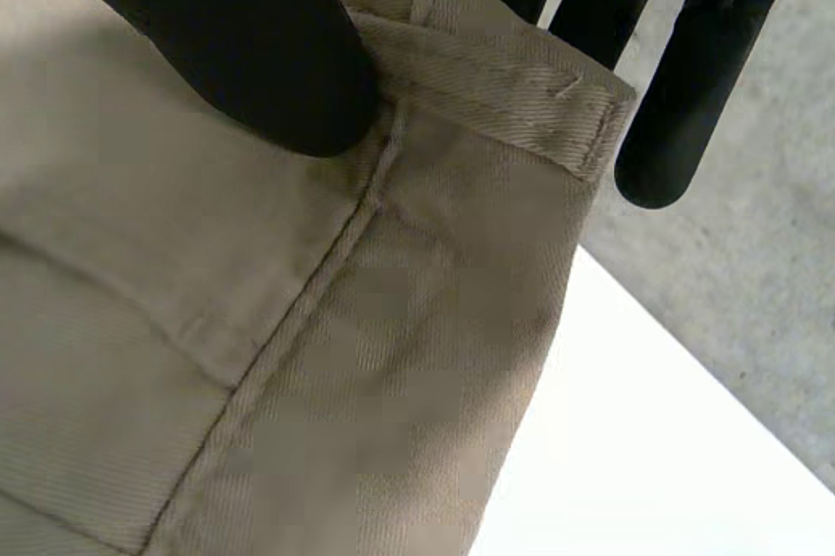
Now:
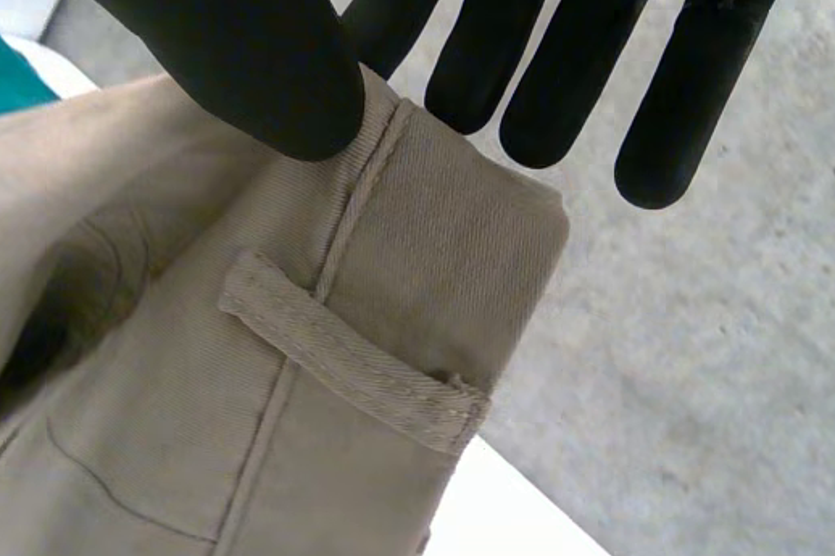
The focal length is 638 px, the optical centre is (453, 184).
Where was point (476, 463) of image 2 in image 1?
[588, 285]
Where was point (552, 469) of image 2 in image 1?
[683, 303]
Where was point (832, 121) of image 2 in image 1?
out of view
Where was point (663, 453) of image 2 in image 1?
out of view
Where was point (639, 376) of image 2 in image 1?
[819, 187]
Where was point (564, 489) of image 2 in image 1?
[697, 328]
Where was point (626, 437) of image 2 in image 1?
[790, 266]
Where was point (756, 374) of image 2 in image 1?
out of view
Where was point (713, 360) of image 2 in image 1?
out of view
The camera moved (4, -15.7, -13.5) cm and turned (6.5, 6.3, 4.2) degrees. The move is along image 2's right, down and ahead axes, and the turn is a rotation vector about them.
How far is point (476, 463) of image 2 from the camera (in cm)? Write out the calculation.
Match in image 1: (588, 285)
Lens distortion: small
Without the rotation = (588, 285) rotated by (-6.5, -6.3, -4.2) degrees = (528, 351)
Disparity in y = 351 - 463 = -112 px
Pixels from centre = 351 - 184 = 167 px
Depth = (focal length * move down - pixels from centre * move ahead) / disparity = (638 * (-15.7) - 167 * (-13.5)) / (-112) = (-10016.6 - (-2254.5)) / (-112) = -7762.1 / (-112) = 69.3 cm
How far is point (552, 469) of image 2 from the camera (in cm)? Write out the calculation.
Match in image 1: (683, 303)
Lens distortion: small
Without the rotation = (683, 303) rotated by (-6.5, -6.3, -4.2) degrees = (622, 360)
Disparity in y = 360 - 469 = -109 px
Pixels from centre = 360 - 184 = 176 px
Depth = (focal length * move down - pixels from centre * move ahead) / disparity = (638 * (-15.7) - 176 * (-13.5)) / (-109) = (-10016.6 - (-2376)) / (-109) = -7640.6 / (-109) = 70.1 cm
